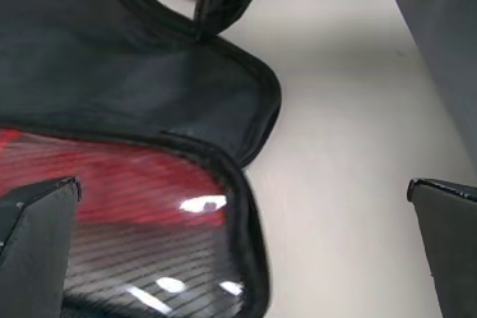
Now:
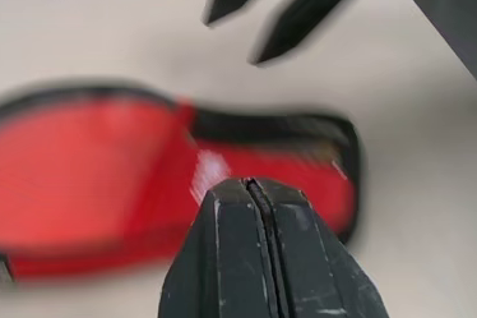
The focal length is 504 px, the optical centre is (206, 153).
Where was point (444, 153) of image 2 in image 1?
[358, 87]
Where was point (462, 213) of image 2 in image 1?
[356, 137]
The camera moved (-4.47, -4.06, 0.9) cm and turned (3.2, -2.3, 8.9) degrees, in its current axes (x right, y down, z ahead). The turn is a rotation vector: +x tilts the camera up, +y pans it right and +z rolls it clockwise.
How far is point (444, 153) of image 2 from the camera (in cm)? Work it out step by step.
In image 1: (358, 87)
Lens distortion: small
Without the rotation = (358, 87) rotated by (-3.2, 2.3, -8.9) degrees = (369, 90)
Disparity in x = 369 - 444 = -75 px
Pixels from centre = 369 - 206 = 163 px
Depth = (focal length * move right - pixels from centre * move ahead) / disparity = (504 * (-4.47) - 163 * 0.9) / (-75) = (-2252.88 - 146.7) / (-75) = -2399.58 / (-75) = 32.0 cm
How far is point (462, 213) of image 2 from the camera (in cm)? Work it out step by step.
In image 1: (356, 137)
Lens distortion: small
Without the rotation = (356, 137) rotated by (-3.2, 2.3, -8.9) degrees = (376, 140)
Disparity in x = 376 - 462 = -86 px
Pixels from centre = 376 - 206 = 170 px
Depth = (focal length * move right - pixels from centre * move ahead) / disparity = (504 * (-4.47) - 170 * 0.9) / (-86) = (-2252.88 - 153) / (-86) = -2405.88 / (-86) = 28.0 cm
